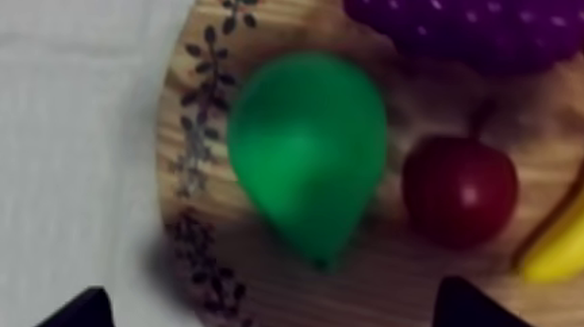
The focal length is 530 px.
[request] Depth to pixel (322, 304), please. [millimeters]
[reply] 228
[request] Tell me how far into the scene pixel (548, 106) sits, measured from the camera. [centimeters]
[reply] 23.3
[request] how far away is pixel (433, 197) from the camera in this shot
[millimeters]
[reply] 203
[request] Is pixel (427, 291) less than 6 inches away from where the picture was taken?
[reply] No.
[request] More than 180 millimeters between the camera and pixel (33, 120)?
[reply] Yes.
